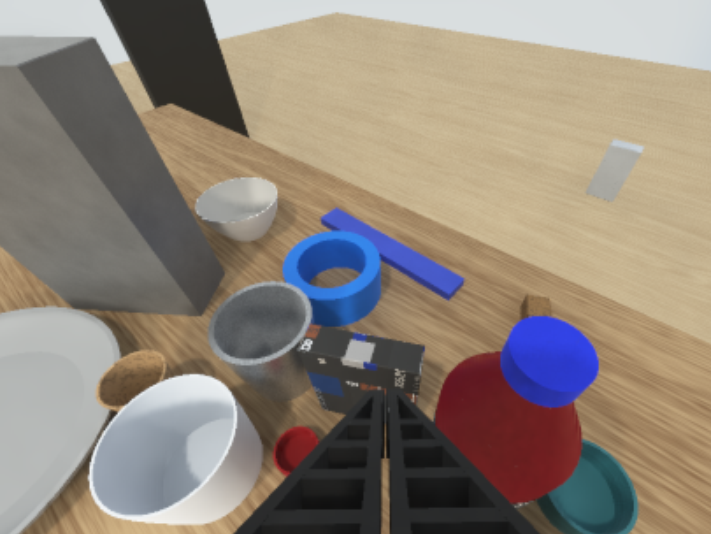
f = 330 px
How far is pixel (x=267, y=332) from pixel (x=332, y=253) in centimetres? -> around 12.6 centimeters
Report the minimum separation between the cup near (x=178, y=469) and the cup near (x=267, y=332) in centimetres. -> around 1.2 centimeters
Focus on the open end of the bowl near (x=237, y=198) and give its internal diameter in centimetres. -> around 10.2 centimeters
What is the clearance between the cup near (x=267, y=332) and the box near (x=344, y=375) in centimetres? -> around 0.9 centimeters
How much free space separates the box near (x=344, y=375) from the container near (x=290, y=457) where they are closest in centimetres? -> around 2.2 centimeters
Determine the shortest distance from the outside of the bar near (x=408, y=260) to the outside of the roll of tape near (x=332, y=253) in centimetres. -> around 1.9 centimeters
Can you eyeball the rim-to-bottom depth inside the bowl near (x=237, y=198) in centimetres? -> around 4.5 centimeters
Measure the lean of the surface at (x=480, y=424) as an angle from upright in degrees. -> around 27 deg
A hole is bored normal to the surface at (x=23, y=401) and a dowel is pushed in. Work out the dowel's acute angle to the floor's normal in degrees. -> around 0 deg
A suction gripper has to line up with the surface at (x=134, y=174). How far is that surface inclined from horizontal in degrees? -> around 90 deg
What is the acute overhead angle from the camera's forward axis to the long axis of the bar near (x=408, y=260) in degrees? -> around 41 deg
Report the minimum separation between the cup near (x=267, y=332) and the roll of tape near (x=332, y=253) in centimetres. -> around 2.0 centimeters
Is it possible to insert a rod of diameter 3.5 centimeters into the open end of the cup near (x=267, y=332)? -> yes
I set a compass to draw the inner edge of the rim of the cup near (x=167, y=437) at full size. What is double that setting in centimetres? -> around 8.4 centimeters
